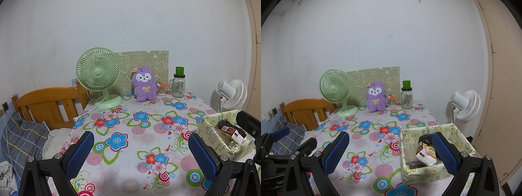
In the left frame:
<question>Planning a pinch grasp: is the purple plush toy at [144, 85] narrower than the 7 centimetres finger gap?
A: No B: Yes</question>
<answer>A</answer>
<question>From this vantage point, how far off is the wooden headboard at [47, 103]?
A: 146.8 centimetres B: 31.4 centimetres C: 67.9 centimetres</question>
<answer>C</answer>
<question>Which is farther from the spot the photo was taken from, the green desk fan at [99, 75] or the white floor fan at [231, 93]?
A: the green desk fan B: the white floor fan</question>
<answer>B</answer>
